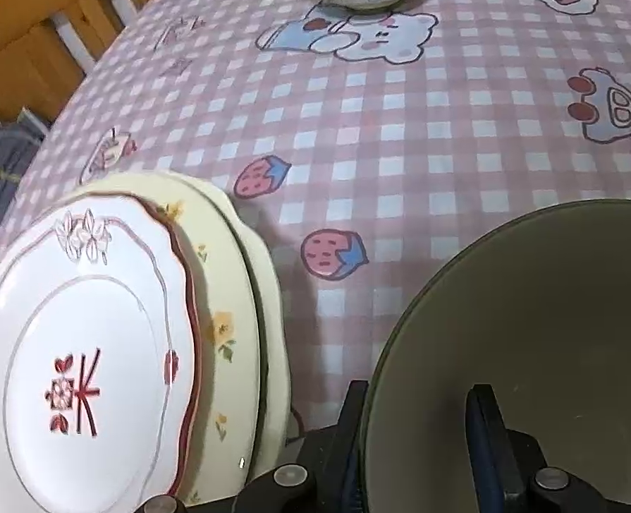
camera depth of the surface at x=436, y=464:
9cm
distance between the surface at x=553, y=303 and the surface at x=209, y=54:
32cm
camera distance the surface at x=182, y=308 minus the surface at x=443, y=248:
-4cm
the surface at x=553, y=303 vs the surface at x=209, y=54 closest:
the surface at x=553, y=303
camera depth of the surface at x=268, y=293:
15cm
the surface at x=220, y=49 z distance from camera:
32cm
